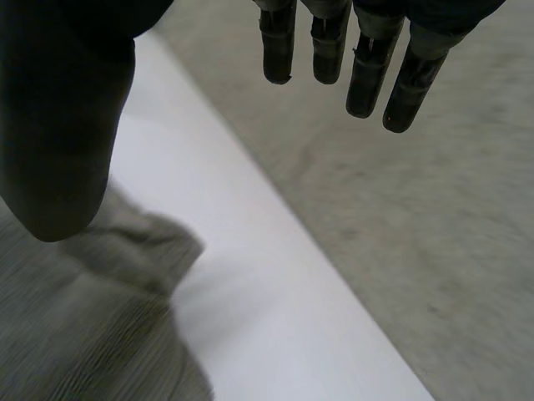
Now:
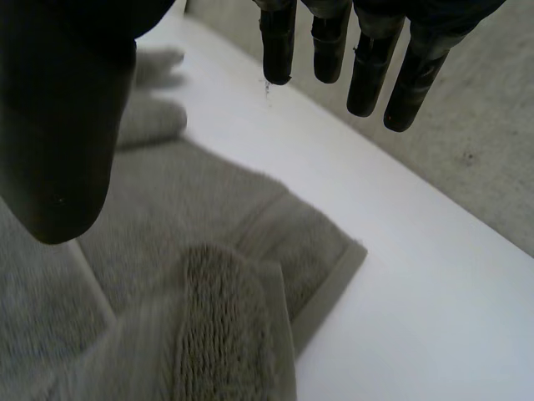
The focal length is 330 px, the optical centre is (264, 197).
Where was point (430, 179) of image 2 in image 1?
[318, 242]
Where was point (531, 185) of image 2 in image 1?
[387, 267]
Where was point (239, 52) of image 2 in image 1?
[189, 82]
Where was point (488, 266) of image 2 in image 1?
[340, 327]
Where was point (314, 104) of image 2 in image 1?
[241, 150]
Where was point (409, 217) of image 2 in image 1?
[289, 273]
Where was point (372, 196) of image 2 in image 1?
[264, 248]
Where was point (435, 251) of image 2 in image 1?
[301, 307]
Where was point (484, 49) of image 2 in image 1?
[377, 153]
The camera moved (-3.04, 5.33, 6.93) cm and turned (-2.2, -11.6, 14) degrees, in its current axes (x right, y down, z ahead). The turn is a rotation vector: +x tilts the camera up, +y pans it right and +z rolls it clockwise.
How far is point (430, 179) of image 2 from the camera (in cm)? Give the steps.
In image 1: (318, 242)
Lens distortion: small
With the camera's turn undone = (318, 242) rotated by (2.2, 11.6, -14) degrees = (397, 208)
Shift in x = 397 - 430 = -33 px
Pixels from centre = 397 - 264 = 133 px
Depth = (focal length * move right - pixels from centre * move ahead) / shift = (330 * (-3.04) - 133 * 6.93) / (-33) = (-1003.2 - 921.69) / (-33) = -1924.89 / (-33) = 58.3 cm
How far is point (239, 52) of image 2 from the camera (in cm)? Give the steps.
In image 1: (189, 82)
Lens distortion: small
With the camera's turn undone = (189, 82) rotated by (2.2, 11.6, -14) degrees = (230, 85)
Shift in y = 85 - 52 = 33 px
Pixels from centre = 85 - 197 = -112 px
Depth = (focal length * move down - pixels from centre * move ahead) / shift = (330 * 5.33 - (-112) * 6.93) / 33 = (1758.9 - (-776.16)) / 33 = 2535.06 / 33 = 76.8 cm
